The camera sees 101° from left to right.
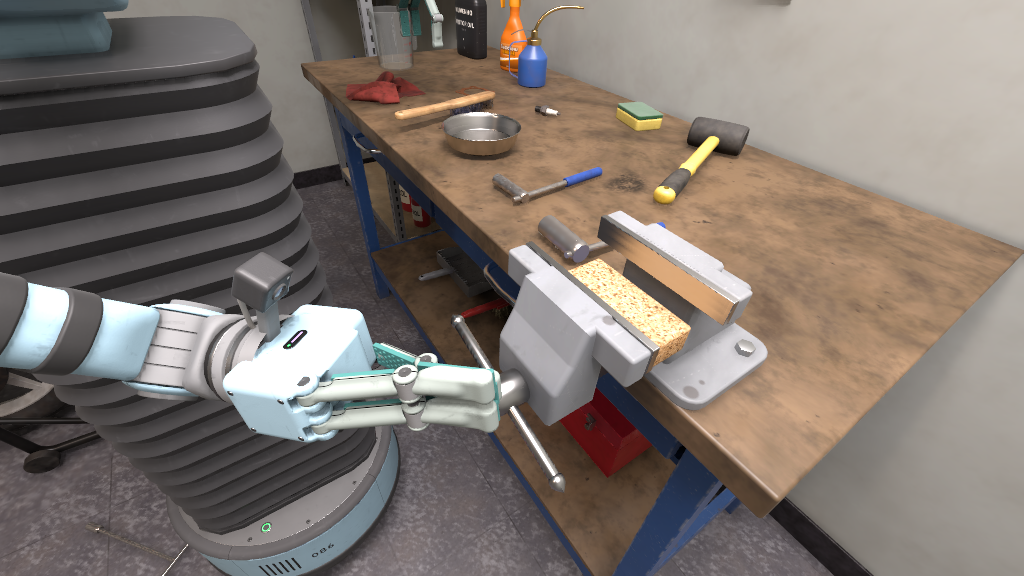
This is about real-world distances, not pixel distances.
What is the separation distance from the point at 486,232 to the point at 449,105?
1.483 ft

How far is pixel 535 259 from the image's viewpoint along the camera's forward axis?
0.341 meters

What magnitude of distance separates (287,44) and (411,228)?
3.665 feet

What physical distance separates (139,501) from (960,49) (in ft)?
6.488

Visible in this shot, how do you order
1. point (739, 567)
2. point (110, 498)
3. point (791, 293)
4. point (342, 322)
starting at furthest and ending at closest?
1. point (110, 498)
2. point (739, 567)
3. point (791, 293)
4. point (342, 322)

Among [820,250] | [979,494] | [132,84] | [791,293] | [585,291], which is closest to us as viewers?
[585,291]

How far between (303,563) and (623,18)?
4.861 feet

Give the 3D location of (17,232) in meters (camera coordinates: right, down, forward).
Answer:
(-0.521, -0.058, 0.446)

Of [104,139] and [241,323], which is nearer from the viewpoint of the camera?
[241,323]

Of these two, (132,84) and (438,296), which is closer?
(132,84)

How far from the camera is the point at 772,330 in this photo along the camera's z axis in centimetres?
46.8

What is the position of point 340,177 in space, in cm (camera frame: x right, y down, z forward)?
(-105.9, -68.2, 261.6)

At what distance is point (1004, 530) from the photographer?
75.7cm

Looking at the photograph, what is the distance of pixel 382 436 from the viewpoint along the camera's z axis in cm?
106.5

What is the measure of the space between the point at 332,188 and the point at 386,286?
3.612 ft

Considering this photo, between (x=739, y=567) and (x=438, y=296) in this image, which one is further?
(x=438, y=296)

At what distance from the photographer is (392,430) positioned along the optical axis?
3.704 ft

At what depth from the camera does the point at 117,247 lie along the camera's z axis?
50.1cm

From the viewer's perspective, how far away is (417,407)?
0.261 meters

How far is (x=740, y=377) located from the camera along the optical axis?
1.316 ft

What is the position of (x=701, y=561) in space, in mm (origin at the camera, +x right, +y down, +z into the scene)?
(489, 706, 1094)

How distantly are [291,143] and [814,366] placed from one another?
2.625m

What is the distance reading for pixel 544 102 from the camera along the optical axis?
3.460 ft
